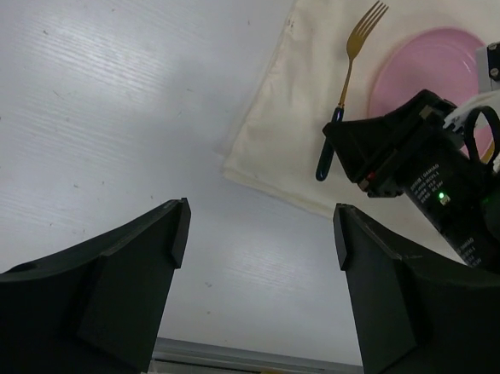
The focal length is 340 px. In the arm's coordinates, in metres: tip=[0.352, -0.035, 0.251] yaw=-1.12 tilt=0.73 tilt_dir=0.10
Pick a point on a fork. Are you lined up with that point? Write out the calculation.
Fork: pixel (350, 50)
Where the gripper would land if lowered vertically: (204, 145)
Offset right in the picture ≈ 0.168 m
Offset up in the picture ≈ 0.108 m
Picture right, in the arm's axes = (cos(yaw), sin(yaw)) = (cos(-1.12), sin(-1.12)) = (0.436, -0.900)
Picture up, in the arm's axes = (-sin(yaw), cos(yaw)) = (0.900, 0.436)
Move = offset right · picture right + offset up · picture up = 0.168 · (0.436, -0.900) + 0.108 · (0.900, 0.436) = (0.170, -0.104) m
New position = tip + move = (0.352, -0.035) + (0.170, -0.104) = (0.522, -0.139) m
Distance to move = √(0.170² + (-0.104)²) = 0.199 m
Lined up (within 0.02 m)? 0.199 ≥ 0.02, so no
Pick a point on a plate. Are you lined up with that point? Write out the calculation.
Plate: pixel (427, 67)
Where the gripper would land if lowered vertically: (204, 145)
Offset right in the picture ≈ 0.276 m
Offset up in the picture ≈ 0.093 m
Picture right, in the arm's axes = (cos(yaw), sin(yaw)) = (cos(-1.12), sin(-1.12)) = (0.436, -0.900)
Picture up, in the arm's axes = (-sin(yaw), cos(yaw)) = (0.900, 0.436)
Move = offset right · picture right + offset up · picture up = 0.276 · (0.436, -0.900) + 0.093 · (0.900, 0.436) = (0.204, -0.208) m
New position = tip + move = (0.352, -0.035) + (0.204, -0.208) = (0.556, -0.243) m
Distance to move = √(0.204² + (-0.208)²) = 0.291 m
Lined up (within 0.02 m)? 0.291 ≥ 0.02, so no
